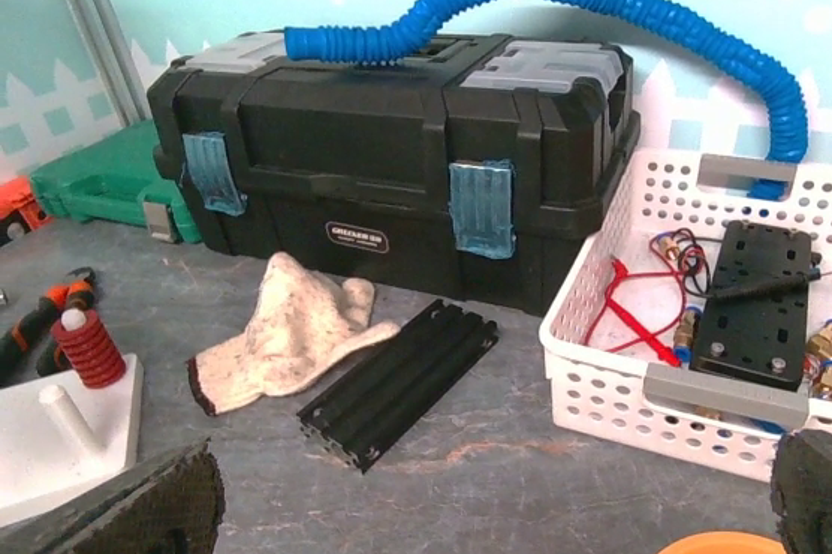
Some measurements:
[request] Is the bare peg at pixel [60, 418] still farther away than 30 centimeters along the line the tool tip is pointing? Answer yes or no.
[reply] No
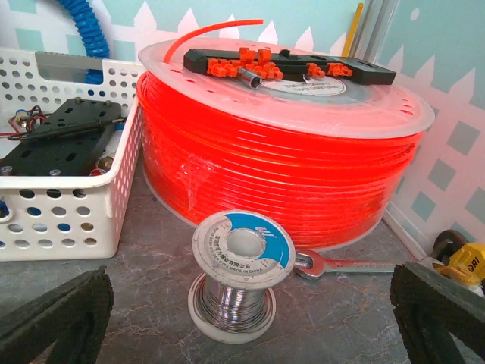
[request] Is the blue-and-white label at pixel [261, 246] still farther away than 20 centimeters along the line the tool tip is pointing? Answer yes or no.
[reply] No
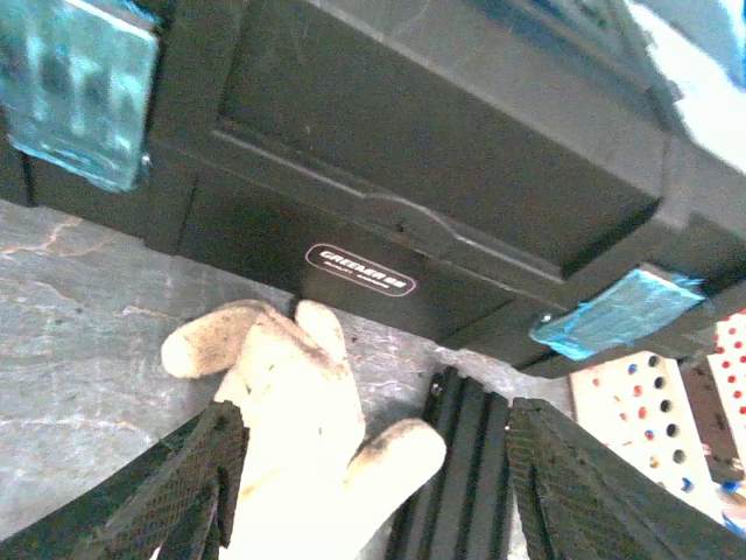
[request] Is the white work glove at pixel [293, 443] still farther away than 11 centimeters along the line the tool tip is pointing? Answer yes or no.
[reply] No
